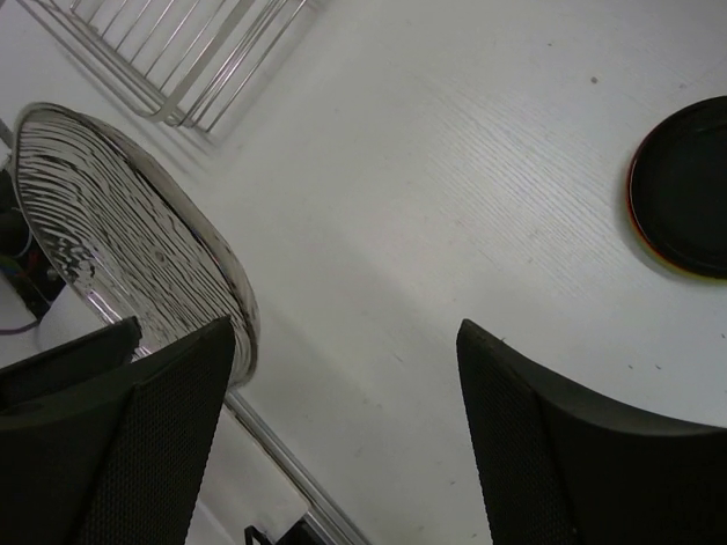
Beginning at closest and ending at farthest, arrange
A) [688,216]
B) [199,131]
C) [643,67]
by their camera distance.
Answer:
[688,216]
[643,67]
[199,131]

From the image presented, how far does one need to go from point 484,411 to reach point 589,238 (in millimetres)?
358

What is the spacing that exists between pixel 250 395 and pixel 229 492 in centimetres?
10.8

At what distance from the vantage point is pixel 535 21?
444mm

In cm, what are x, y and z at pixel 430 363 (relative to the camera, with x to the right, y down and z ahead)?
(6.6, 9.1, 44.9)

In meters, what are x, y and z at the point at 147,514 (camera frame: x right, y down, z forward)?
(-0.043, 0.048, 0.089)

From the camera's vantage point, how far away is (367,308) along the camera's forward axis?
471 millimetres

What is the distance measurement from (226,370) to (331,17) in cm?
48.2

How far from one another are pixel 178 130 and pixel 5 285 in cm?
32.5

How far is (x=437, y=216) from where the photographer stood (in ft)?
1.501

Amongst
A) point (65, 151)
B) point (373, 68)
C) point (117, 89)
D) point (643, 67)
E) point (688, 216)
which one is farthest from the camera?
point (117, 89)

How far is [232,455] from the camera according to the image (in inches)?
19.45

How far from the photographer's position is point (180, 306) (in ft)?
0.749

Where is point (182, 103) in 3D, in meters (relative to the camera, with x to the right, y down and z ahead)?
(-0.221, -0.206, 0.551)

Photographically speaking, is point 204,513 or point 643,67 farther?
point 204,513

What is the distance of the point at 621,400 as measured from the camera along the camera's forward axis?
0.400m

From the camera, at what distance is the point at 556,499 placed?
7.2 cm

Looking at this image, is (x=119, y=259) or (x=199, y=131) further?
(x=199, y=131)

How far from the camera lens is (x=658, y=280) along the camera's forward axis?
39.9 cm

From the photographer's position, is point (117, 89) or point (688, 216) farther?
point (117, 89)

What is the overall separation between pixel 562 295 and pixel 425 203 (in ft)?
0.520

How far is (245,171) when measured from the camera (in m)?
0.521

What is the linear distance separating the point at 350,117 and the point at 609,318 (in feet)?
1.075
